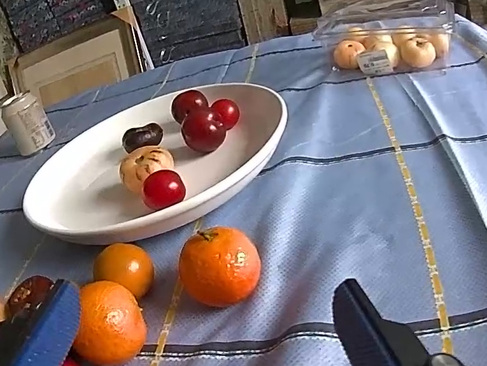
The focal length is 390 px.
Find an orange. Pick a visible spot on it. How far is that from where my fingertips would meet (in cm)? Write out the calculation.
Where the fingertips would meet: pixel (208, 292), depth ≈ 12.9 cm
Orange: pixel (218, 266), depth ≈ 20.1 cm
Ahead = object depth - fingertip depth = 20.1 - 12.9 = 7.2 cm
Right of the fingertips ≈ 0.6 cm
Down from the fingertips ≈ 0.6 cm
Total distance = √(ahead² + right² + down²) = √(7.2² + 0.6² + 0.6²) = 7.2 cm
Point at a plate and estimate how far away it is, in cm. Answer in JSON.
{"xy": [72, 197], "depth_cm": 36.8}
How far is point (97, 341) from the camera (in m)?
0.180
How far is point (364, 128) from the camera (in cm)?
32.6
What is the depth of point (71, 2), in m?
1.457
